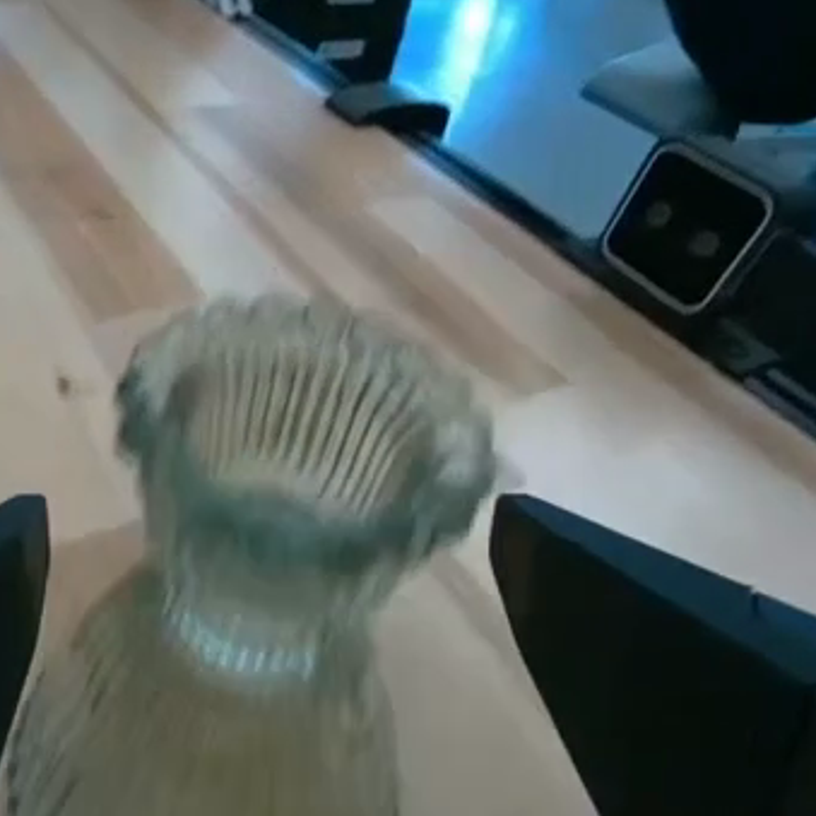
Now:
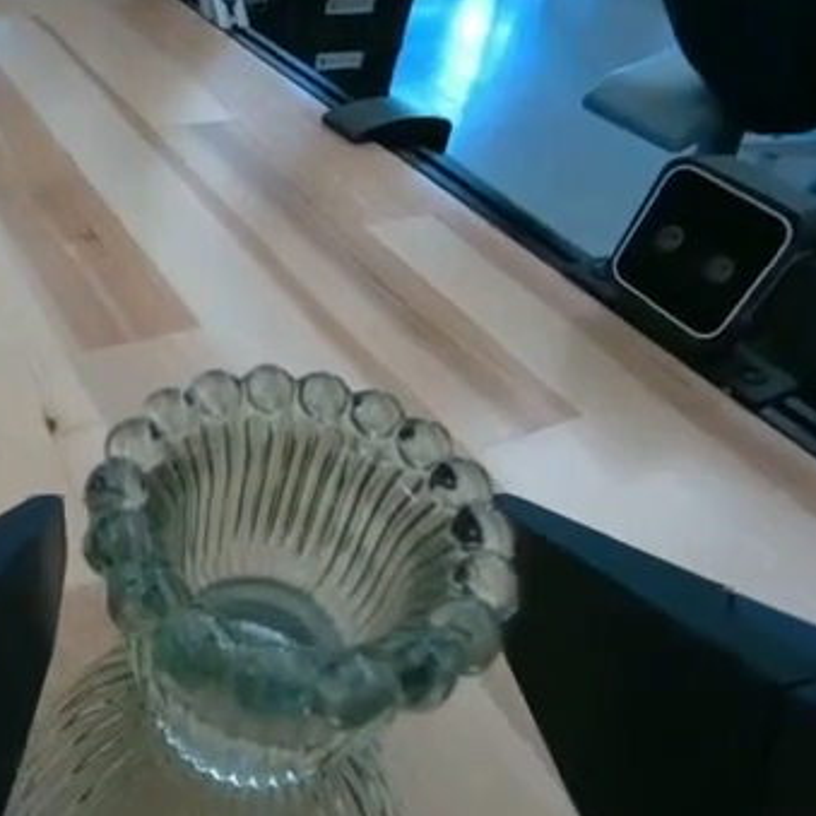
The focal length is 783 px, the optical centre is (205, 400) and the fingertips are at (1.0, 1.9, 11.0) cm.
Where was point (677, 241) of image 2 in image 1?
[665, 218]
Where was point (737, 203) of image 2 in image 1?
[721, 182]
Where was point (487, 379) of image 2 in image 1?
[482, 350]
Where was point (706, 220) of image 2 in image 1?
[692, 198]
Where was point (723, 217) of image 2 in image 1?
[708, 196]
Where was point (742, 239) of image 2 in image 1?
[726, 216]
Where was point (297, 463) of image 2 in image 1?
[300, 382]
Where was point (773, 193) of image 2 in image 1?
[754, 171]
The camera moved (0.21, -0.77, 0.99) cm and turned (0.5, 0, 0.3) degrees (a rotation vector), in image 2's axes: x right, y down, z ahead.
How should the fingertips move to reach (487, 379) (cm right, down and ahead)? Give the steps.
Same point in image 1: (482, 350)
Lens distortion: small
Without the rotation = (482, 350) rotated by (-0.5, 0, -0.3) degrees = (482, 355)
Shift in y = 355 - 379 = -24 px
Pixels from centre = 355 - 400 = -45 px
Depth = (focal length · move down - pixels from centre · move ahead) / shift = (783 · (-0.77) - (-45) · 0.99) / (-24) = (-602.91 - (-44.55)) / (-24) = -558.36 / (-24) = 23.3 cm
Right of the camera = (x - centre x) · depth / focal length = (487 - 205) · 23.3 / 783 = 8.4 cm
Down from the camera = (y - centre y) · depth / focal length = (379 - 400) · 23.3 / 783 = -0.6 cm
Offset = (right, down, depth) - fingertips = (8.4, -0.6, 23.3) - (1.0, 1.9, 11.0) = (7.4, -2.5, 12.3) cm
Between the fingers? no
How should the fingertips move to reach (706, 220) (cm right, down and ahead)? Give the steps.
Same point in image 1: (692, 198)
Lens distortion: small
Without the rotation = (692, 198) rotated by (-0.5, 0, -0.3) degrees = (690, 203)
Shift in y = 203 - 220 = -17 px
Pixels from centre = 203 - 400 = -197 px
Depth = (focal length · move down - pixels from centre · move ahead) / shift = (783 · (-0.77) - (-197) · 0.99) / (-17) = (-602.91 - (-195.03)) / (-17) = -407.88 / (-17) = 24.0 cm
Right of the camera ≈ 15.6 cm
Down from the camera ≈ -5.6 cm
Offset = (right, down, depth) - fingertips = (15.6, -5.6, 24.0) - (1.0, 1.9, 11.0) = (14.6, -7.5, 13.0) cm
Between the fingers? no
